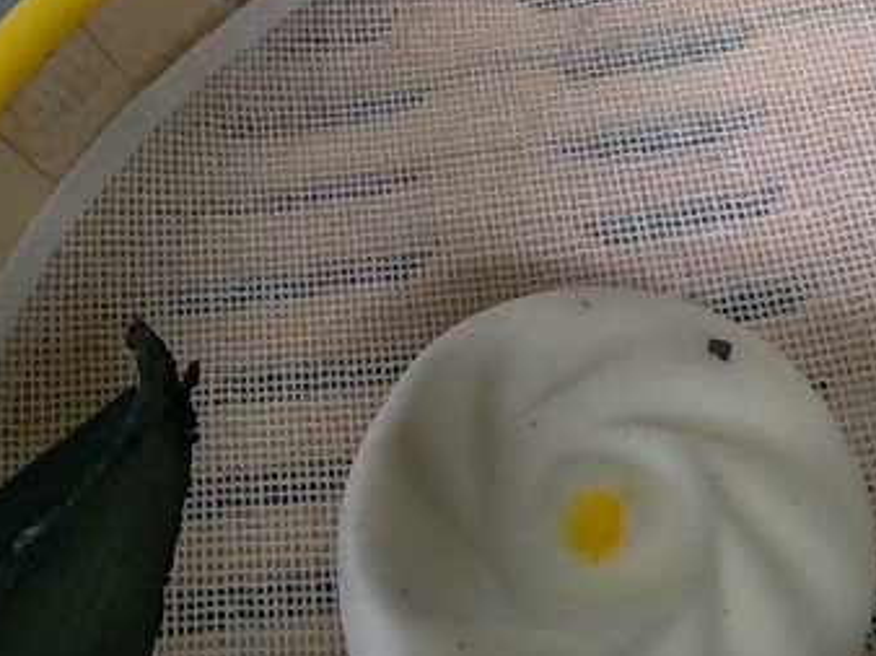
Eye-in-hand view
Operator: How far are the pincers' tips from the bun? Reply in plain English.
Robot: From the end effector fingertips to the bun it is 1.3 centimeters.
